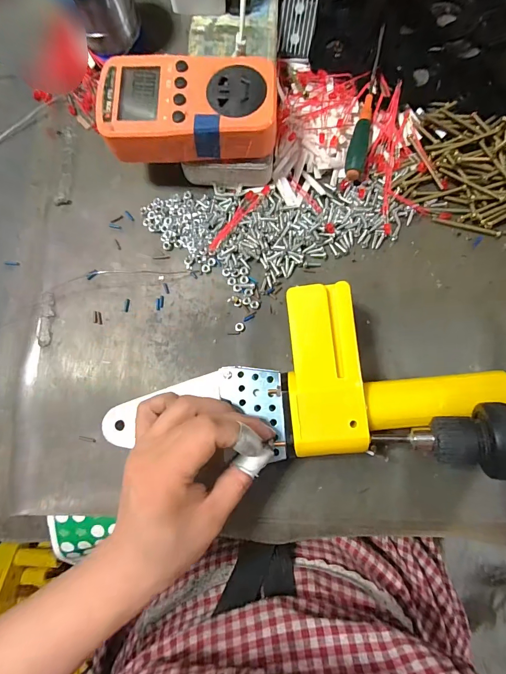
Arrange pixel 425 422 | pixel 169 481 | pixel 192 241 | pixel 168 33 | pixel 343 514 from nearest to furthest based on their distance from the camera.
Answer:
pixel 169 481 → pixel 425 422 → pixel 343 514 → pixel 192 241 → pixel 168 33

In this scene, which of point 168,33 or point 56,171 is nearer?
point 56,171

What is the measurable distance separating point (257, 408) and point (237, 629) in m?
0.148

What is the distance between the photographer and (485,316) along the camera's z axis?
0.278 m

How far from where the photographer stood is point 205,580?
0.920 feet

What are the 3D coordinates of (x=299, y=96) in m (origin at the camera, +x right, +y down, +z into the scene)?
(0.040, -0.206, 0.293)

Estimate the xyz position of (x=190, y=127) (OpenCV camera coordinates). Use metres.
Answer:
(-0.044, -0.146, 0.237)

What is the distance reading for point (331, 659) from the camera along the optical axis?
0.705ft

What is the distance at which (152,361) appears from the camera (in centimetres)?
27.3

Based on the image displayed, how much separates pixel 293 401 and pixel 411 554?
0.250 meters

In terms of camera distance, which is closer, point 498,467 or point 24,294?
point 498,467

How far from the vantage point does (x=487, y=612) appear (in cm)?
91.0

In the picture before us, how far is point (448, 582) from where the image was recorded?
0.348 metres

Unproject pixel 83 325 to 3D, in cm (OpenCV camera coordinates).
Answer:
(-13.8, -0.9, 27.9)

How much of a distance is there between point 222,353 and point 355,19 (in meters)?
0.328

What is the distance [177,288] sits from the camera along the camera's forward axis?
286mm

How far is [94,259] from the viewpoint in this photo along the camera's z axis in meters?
0.291

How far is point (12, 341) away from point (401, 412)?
0.297m

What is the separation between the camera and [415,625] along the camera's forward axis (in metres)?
0.299

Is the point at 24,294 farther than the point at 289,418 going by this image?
Yes

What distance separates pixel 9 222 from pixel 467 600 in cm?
133.8

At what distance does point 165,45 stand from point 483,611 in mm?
1381

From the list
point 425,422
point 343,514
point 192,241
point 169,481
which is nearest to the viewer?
point 169,481
